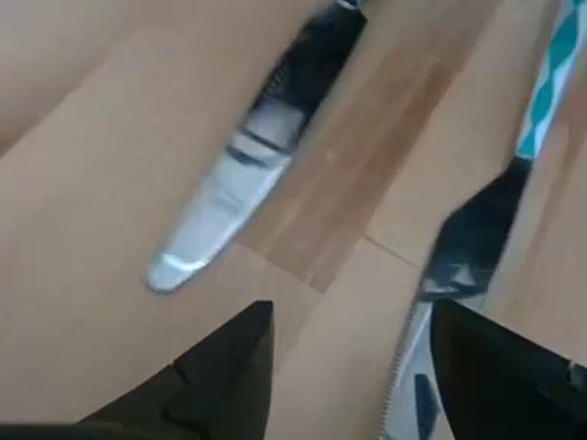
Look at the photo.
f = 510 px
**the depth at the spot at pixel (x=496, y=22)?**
around 7.3 in

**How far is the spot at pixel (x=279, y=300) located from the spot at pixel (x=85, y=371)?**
around 1.9 in

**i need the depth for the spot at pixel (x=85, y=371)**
around 4.6 in

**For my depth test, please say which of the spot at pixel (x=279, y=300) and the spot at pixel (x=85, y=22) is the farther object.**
the spot at pixel (x=85, y=22)

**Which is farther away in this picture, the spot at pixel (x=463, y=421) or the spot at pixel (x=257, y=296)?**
the spot at pixel (x=257, y=296)

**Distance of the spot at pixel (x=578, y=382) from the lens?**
around 2.6 in

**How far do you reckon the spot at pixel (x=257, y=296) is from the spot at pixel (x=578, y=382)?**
around 3.1 in

